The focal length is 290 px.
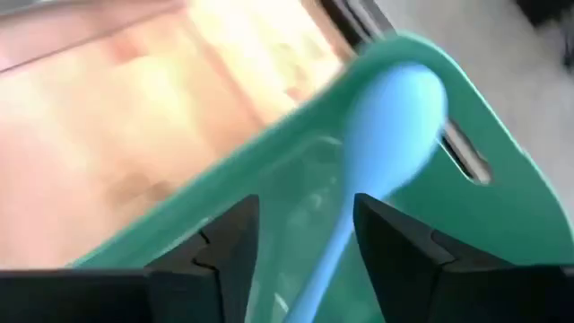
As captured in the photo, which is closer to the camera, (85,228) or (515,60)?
(85,228)

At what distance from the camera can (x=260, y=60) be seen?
268 mm

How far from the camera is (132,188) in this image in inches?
8.28

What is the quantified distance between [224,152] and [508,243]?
0.709 ft

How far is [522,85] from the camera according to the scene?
1781 millimetres

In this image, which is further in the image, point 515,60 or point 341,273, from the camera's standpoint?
point 515,60

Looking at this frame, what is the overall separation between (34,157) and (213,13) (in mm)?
182

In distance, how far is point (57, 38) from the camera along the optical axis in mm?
218

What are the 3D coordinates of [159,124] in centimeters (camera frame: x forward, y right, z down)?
(22.7, -9.8, -2.8)

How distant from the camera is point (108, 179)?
207mm

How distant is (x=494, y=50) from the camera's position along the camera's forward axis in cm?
178.4

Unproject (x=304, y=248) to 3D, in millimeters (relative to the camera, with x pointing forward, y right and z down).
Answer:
(234, 16, 70)

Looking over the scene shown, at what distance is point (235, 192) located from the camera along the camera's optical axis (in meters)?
0.23

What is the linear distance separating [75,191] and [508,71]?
2.27 m

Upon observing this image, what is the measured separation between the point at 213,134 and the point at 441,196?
0.19 meters

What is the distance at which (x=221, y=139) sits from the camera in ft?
0.78

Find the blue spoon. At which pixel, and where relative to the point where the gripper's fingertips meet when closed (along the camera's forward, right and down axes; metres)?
(381,135), offset (0.050, 0.042, -0.033)

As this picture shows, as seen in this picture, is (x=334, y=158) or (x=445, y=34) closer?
(x=334, y=158)
